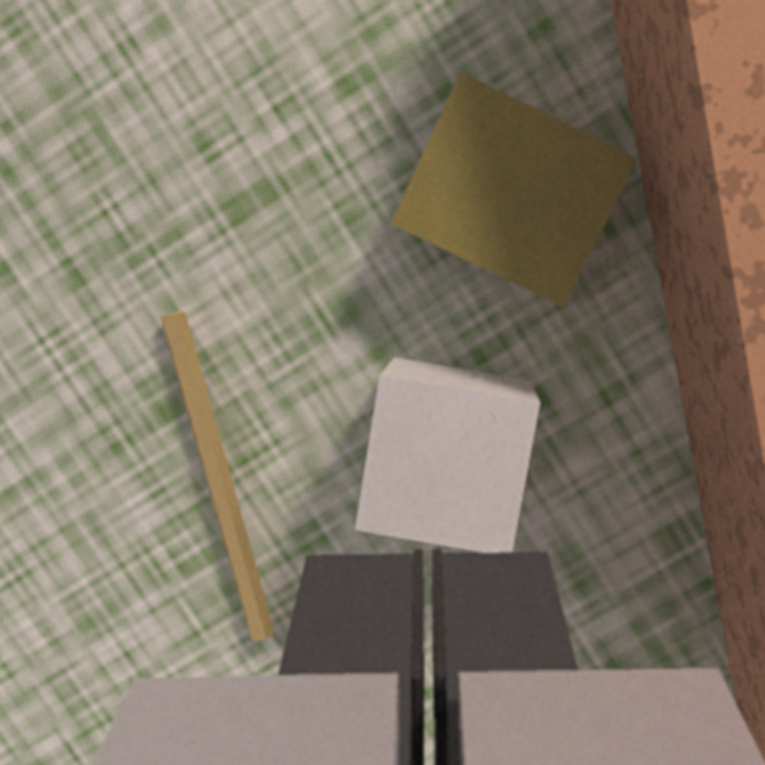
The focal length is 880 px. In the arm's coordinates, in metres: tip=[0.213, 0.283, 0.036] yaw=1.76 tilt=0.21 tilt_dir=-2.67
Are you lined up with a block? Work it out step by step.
Block: at (447, 455)
Spot straight below the gripper: (446, 477)
Error right in the image ≈ 0.001 m
Error up in the image ≈ 0.004 m
Image right, in the arm's axes = (cos(yaw), sin(yaw)) = (cos(1.76), sin(1.76)) = (-0.188, 0.982)
Image up, in the arm's axes = (-sin(yaw), cos(yaw)) = (-0.982, -0.188)
Move = error right × image right + error up × image up = 0.001 × (-0.188, 0.982) + 0.004 × (-0.982, -0.188) = (-0.004, 0.000) m
Goal = tip + move = (0.213, 0.283) + (-0.004, 0.000) = (0.209, 0.283) m
Distance to move = √((-0.004)² + 0.000²) = 0.004 m
Lined up (within 0.02 m)? 0.004 < 0.02, so yes
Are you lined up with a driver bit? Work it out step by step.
Driver bit: at (218, 475)
Spot straight below the gripper: (446, 477)
Error right in the image ≈ -0.054 m
Error up in the image ≈ -0.007 m
Image right, in the arm's axes = (cos(yaw), sin(yaw)) = (cos(1.76), sin(1.76)) = (-0.188, 0.982)
Image up, in the arm's axes = (-sin(yaw), cos(yaw)) = (-0.982, -0.188)
Move = error right × image right + error up × image up = -0.054 × (-0.188, 0.982) + (-0.007) × (-0.982, -0.188) = (0.017, -0.052) m
Goal = tip + move = (0.213, 0.283) + (0.017, -0.052) = (0.230, 0.231) m
Distance to move = √(0.017² + (-0.052)²) = 0.055 m
Lined up (within 0.02 m)? 0.055 ≥ 0.02, so no
